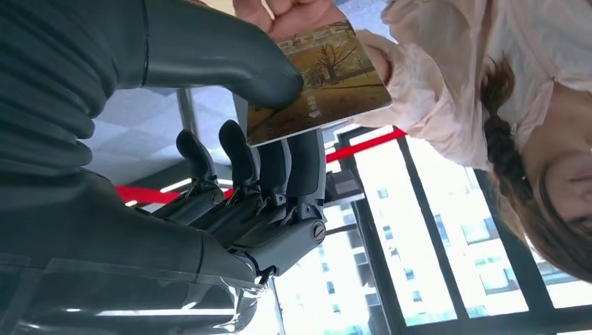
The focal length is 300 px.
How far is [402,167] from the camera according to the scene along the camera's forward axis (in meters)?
3.32

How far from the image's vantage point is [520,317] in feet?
8.86

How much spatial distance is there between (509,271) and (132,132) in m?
3.56

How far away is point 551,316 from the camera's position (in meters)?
2.61

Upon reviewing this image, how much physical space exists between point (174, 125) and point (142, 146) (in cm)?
47.2

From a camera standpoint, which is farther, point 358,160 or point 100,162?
point 358,160

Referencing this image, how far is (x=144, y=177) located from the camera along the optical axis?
346.9 cm

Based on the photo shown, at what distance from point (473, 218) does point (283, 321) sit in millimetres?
2427

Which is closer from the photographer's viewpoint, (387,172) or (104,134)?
(104,134)

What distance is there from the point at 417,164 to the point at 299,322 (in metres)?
2.28

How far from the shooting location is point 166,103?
82.37 inches

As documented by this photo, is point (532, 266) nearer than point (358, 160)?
Yes

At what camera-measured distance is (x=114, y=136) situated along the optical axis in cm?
233.7

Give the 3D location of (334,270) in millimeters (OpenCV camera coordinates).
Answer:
(451, 1150, 3492)

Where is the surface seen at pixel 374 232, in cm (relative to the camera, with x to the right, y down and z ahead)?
(86.9, 67.7, 332.3)

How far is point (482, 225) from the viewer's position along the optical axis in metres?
2.95

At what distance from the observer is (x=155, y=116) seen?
2206 millimetres

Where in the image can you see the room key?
(321, 70)
